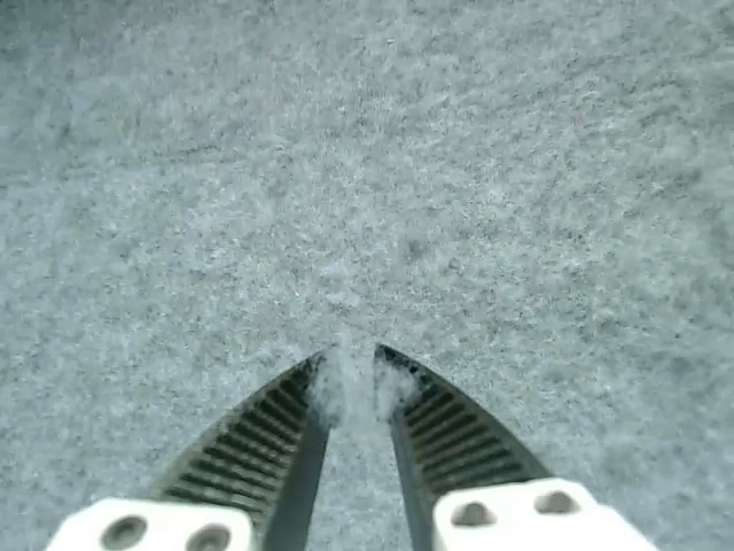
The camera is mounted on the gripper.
Operator: Point <104, 170> is how far from the camera? Don't use digits.
Robot: two hundred sixty-seven millimetres
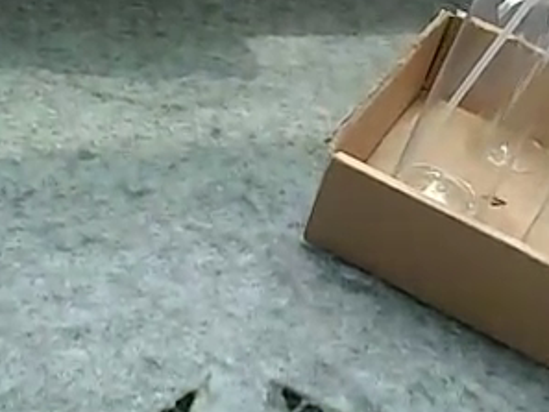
Operator: Point <202, 174> is how far from the camera? Don't use digits.
Robot: three hundred thirty-four millimetres
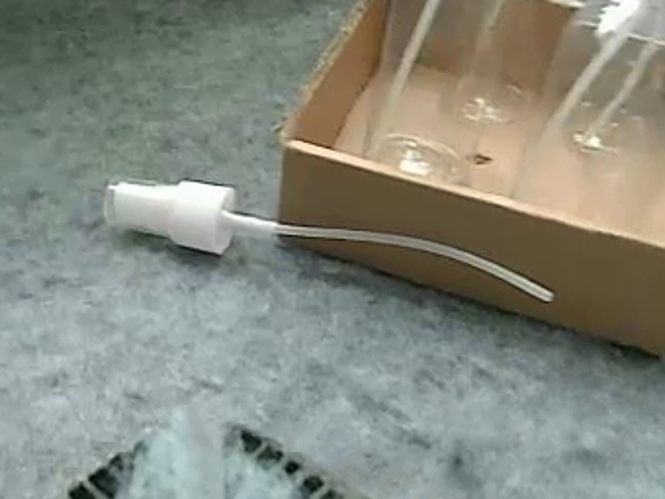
Operator: Point <6, 188> is how far from the camera? Don't use digits.
Robot: three hundred sixteen millimetres
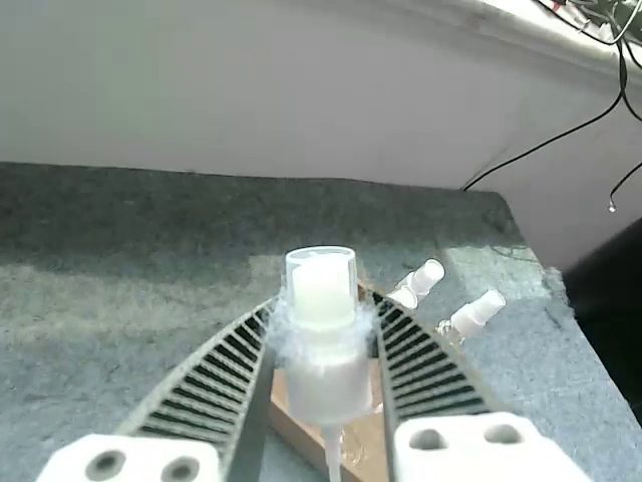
Operator: Point <113, 464> is how far from the camera? Don't use digits.
Robot: seventy-five millimetres
